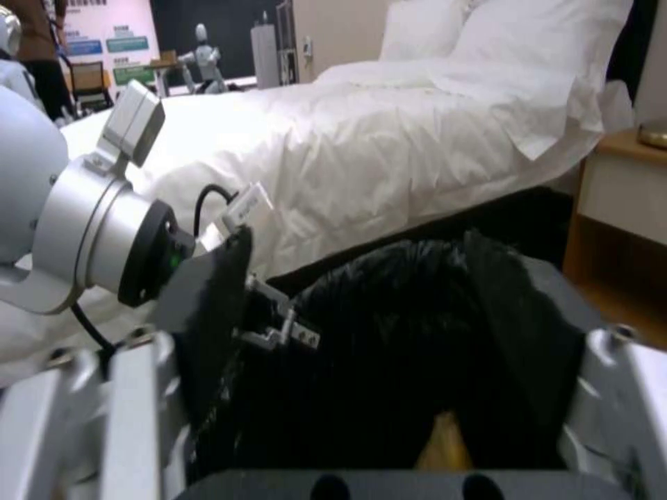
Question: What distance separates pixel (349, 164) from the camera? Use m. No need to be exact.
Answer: 0.75 metres.

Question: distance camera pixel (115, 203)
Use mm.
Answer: The camera is 281 millimetres from pixel (115, 203).

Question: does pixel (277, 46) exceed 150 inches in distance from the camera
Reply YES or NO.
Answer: YES

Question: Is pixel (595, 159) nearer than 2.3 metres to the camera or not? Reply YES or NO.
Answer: YES

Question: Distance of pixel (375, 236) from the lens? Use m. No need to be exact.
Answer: It's roughly 0.80 metres from the lens.

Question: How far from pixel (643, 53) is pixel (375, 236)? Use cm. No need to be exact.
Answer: approx 109 centimetres

